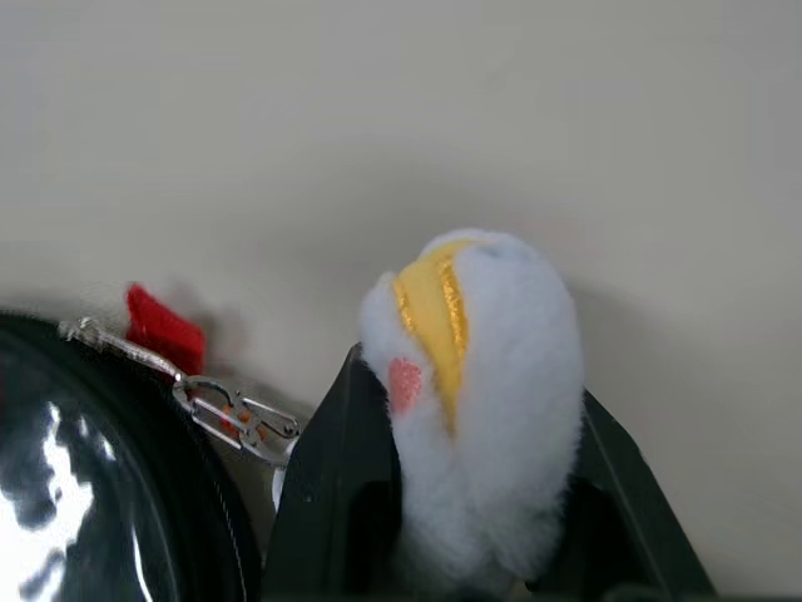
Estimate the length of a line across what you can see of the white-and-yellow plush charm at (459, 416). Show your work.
True size ≈ 2.4 cm
Edge pixels: (393, 426), (580, 398)
Size in pixels = √((580 − 393)² + (426 − 398)²) = 189 px
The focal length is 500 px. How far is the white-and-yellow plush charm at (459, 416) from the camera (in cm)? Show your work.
Distance from the camera = focal length × true size ÷ size in pixels = 500 × 2.4 ÷ 189 = 6.3 cm
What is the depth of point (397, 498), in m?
0.06
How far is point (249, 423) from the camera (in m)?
0.10
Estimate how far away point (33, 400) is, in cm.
10.0
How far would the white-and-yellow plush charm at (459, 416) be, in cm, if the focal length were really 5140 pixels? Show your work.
Distance from the camera = focal length × true size ÷ size in pixels = 5140 × 2.4 ÷ 189 = 65.3 cm
